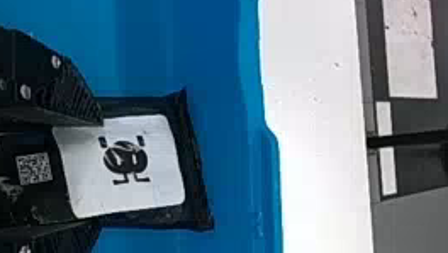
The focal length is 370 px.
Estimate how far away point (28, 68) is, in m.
0.14
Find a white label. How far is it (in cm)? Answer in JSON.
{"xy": [119, 158], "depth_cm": 19.3}
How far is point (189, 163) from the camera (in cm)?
22.6
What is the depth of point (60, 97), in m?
0.16
